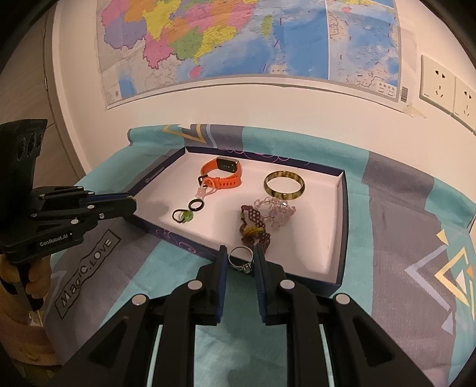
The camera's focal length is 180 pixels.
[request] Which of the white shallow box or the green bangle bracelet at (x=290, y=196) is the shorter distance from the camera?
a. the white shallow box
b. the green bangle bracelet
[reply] a.
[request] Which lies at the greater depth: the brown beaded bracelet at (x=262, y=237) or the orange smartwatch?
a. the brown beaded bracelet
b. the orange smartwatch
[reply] b.
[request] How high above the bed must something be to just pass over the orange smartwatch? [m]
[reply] 0.023 m
